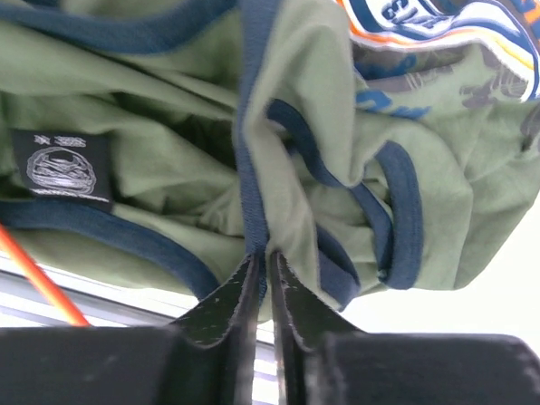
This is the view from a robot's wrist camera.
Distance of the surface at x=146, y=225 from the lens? From where the picture was taken, the surface at x=146, y=225 is about 18.0 centimeters away.
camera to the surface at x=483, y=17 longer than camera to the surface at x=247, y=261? yes
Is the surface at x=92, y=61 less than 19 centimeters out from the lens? yes
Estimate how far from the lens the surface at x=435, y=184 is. In camera coordinates, the surface at x=435, y=184 has a depth of 20.4 centimeters.
